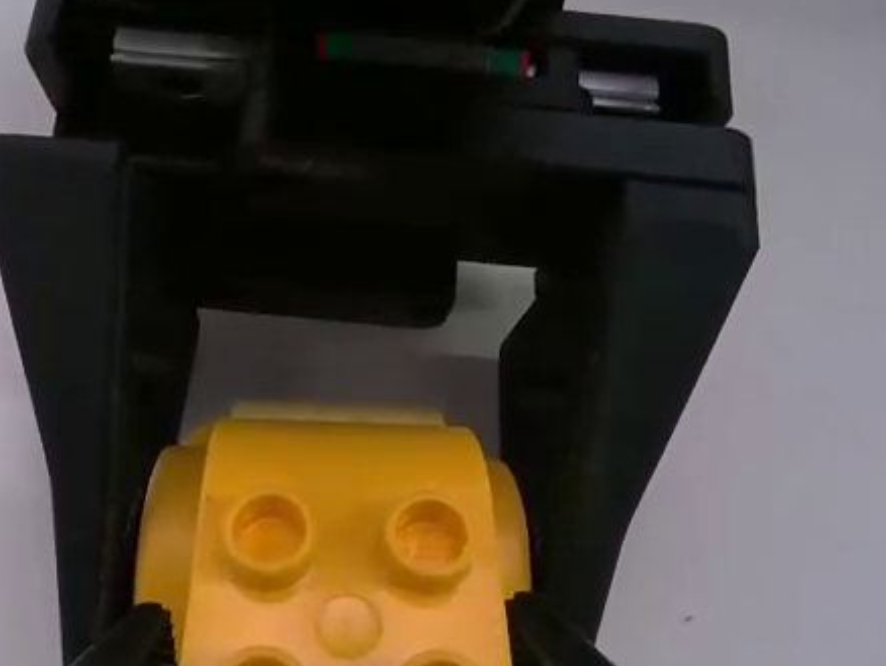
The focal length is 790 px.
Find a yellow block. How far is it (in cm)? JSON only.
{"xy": [330, 563], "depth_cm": 8.6}
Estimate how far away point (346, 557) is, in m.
0.086
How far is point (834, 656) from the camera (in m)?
0.138
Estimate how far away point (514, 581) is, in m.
0.094
